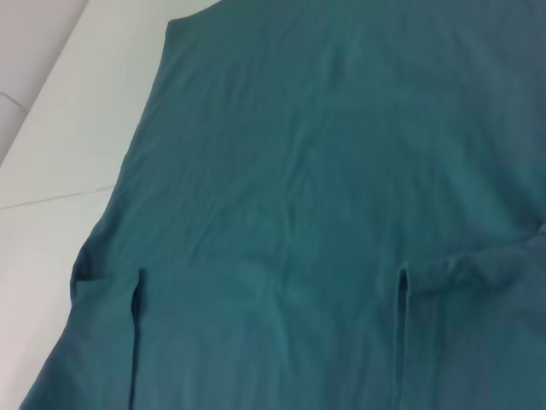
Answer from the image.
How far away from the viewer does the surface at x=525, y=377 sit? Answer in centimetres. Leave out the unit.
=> 27.3
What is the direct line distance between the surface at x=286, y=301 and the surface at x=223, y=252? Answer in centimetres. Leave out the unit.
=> 9.1
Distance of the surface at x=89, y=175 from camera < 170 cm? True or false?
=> true
